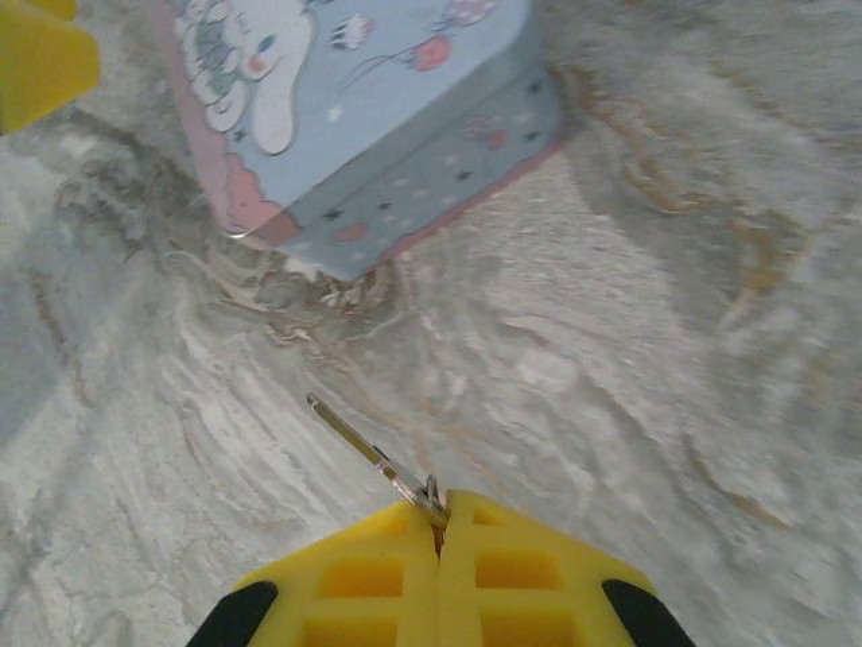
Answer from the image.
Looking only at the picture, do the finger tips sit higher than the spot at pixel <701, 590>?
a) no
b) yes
b
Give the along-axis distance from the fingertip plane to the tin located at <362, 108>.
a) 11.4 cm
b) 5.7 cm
a
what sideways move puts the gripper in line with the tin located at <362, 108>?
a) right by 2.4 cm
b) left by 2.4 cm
b
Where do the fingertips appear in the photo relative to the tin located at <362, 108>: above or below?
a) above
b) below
b
